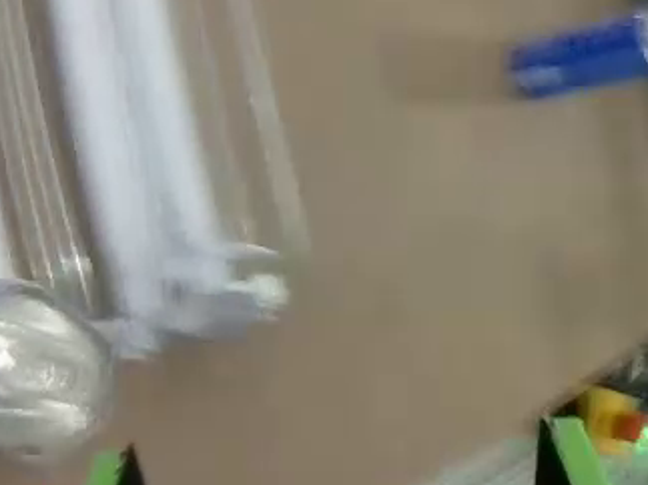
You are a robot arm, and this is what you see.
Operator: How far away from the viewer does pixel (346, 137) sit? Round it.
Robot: About 18 inches.
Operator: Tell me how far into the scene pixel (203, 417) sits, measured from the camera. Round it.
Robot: Its depth is about 15 inches.
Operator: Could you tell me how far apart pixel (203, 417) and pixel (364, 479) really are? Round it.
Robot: It's about 5 inches.
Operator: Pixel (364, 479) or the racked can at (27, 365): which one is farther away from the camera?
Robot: Pixel (364, 479), it's more distant.
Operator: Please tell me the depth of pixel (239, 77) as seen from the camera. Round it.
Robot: About 17 inches from the camera.
